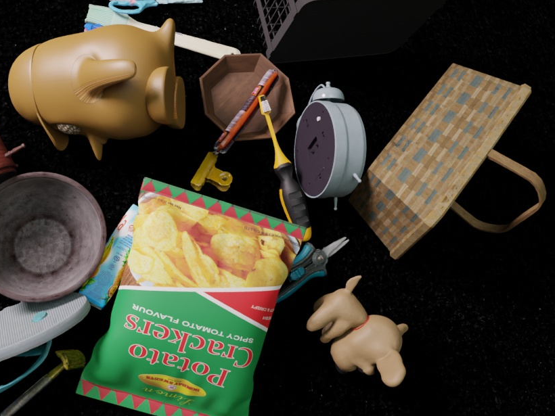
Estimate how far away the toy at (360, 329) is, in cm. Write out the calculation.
Edge pixels: (322, 296), (402, 381)
Physical span across the view ≈ 14.0 cm
Apparent span = √((402 − 322)² + (381 − 296)²) = 117 px
Focal length ≈ 620 px
Distance from the camera = focal length × physical span ÷ apparent span = 620 × 14.0 ÷ 117 = 74.2 cm
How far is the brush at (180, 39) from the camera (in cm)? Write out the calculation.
Edge pixels: (86, 15), (239, 51)
Physical span across the view ≈ 21.5 cm
Apparent span = √((239 − 86)² + (51 − 15)²) = 157 px
Distance from the camera = focal length × physical span ÷ apparent span = 620 × 21.5 ÷ 157 = 84.9 cm
